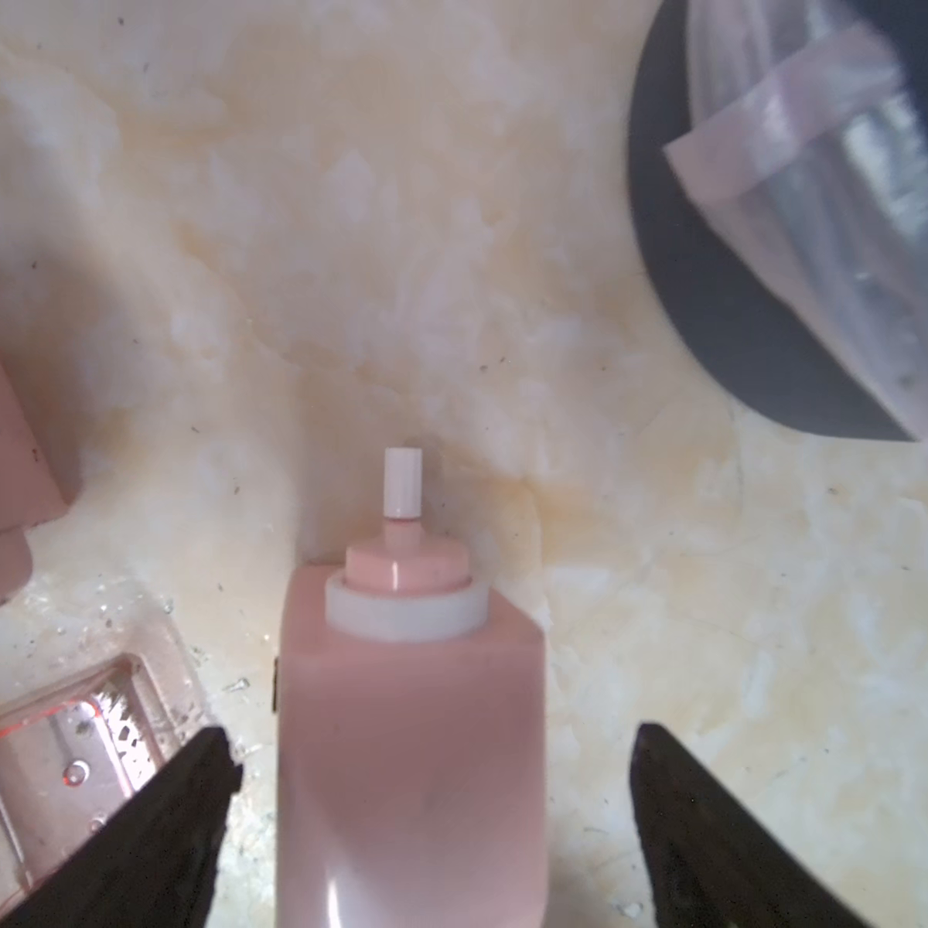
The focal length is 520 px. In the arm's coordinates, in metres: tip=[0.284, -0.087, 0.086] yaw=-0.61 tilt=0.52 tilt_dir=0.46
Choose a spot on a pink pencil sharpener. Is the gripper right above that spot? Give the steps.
Pink pencil sharpener: at (414, 725)
Going straight down, the gripper lands at: (428, 753)
Offset right in the image ≈ -0.003 m
Offset up in the image ≈ 0.005 m
Image right, in the arm's axes = (cos(yaw), sin(yaw)) = (cos(-0.61), sin(-0.61)) = (0.820, -0.573)
Image up, in the arm's axes = (-sin(yaw), cos(yaw)) = (0.573, 0.820)
Move = offset right × image right + offset up × image up = -0.003 × (0.820, -0.573) + 0.005 × (0.573, 0.820) = (0.000, 0.006) m
Goal = tip + move = (0.284, -0.087) + (0.000, 0.006) = (0.284, -0.081) m
Distance to move = √(0.000² + 0.006²) = 0.006 m
Lined up (within 0.02 m)? 0.006 < 0.02, so yes
